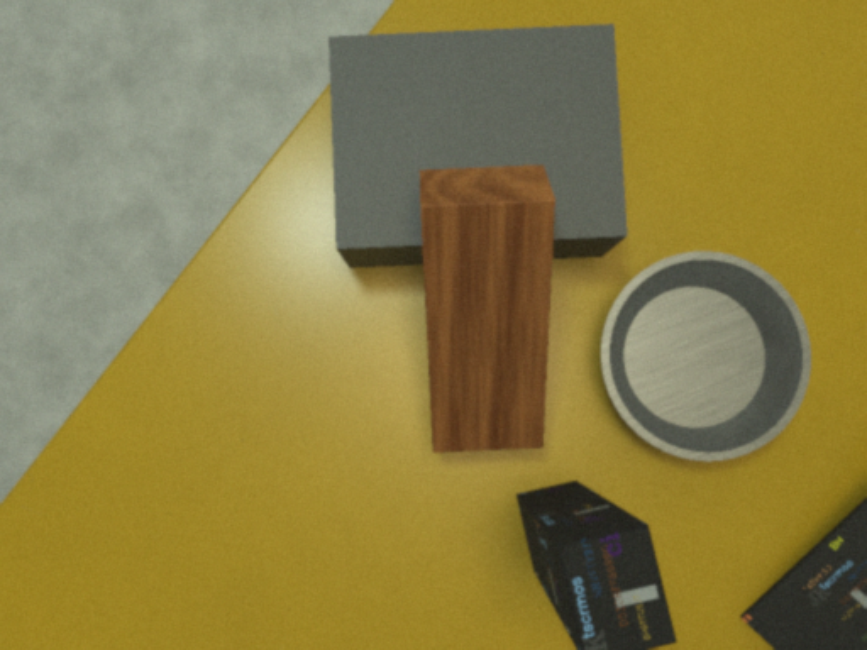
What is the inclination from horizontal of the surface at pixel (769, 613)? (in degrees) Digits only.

13

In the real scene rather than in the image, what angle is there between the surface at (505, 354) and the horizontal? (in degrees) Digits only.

38

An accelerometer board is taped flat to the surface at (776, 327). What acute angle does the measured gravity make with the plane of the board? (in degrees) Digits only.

36

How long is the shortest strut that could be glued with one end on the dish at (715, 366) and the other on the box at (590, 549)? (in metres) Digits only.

0.032

